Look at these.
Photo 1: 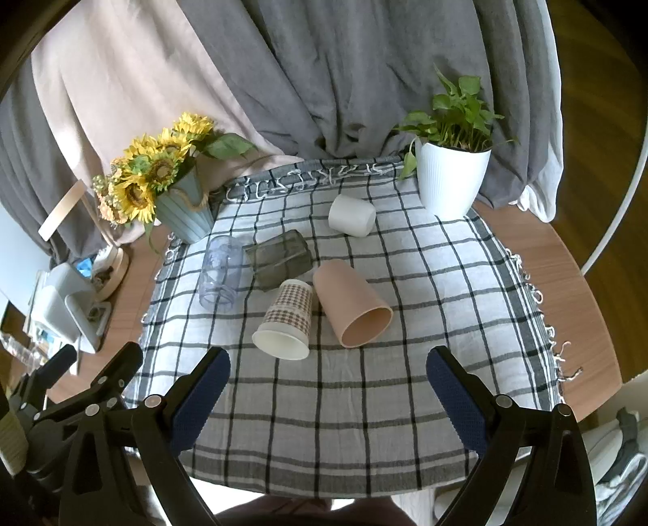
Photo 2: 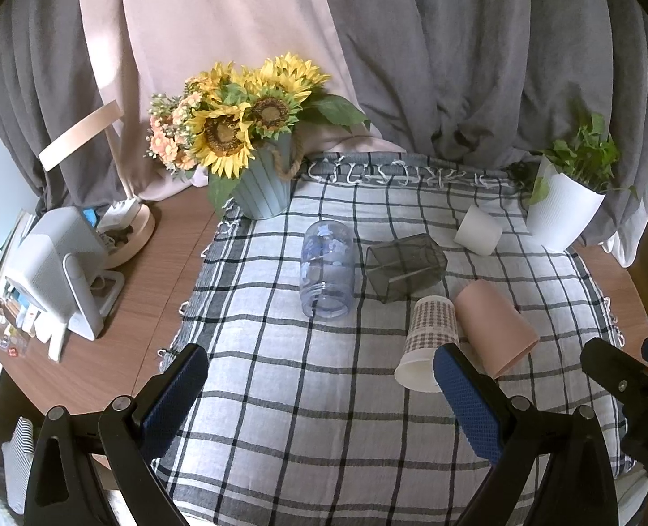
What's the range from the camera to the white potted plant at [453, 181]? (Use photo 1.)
The distance between the camera and the white potted plant at [453, 181] comes out to 14.1 inches.
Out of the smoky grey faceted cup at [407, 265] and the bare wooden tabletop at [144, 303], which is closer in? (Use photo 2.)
Measured from the camera, the closer of the smoky grey faceted cup at [407, 265] and the bare wooden tabletop at [144, 303] is the smoky grey faceted cup.
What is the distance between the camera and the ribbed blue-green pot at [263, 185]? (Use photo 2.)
The ribbed blue-green pot at [263, 185] sits 16.3 inches from the camera.
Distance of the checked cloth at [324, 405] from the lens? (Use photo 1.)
The distance between the camera and the checked cloth at [324, 405] comes out to 10.9 inches.
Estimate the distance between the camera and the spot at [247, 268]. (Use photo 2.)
The range from the camera to the spot at [247, 268] is 15.8 inches.
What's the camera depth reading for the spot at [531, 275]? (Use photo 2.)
The spot at [531, 275] appears at a camera distance of 13.9 inches.
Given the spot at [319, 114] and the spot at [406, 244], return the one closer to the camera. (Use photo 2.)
The spot at [319, 114] and the spot at [406, 244] differ in depth, and the closer of them is the spot at [406, 244].
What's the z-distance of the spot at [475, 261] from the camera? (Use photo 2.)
The distance from the camera to the spot at [475, 261] is 15.0 inches.
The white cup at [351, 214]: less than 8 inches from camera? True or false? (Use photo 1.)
False.
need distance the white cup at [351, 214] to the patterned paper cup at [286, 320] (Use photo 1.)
The distance of the white cup at [351, 214] from the patterned paper cup at [286, 320] is about 8.3 inches.
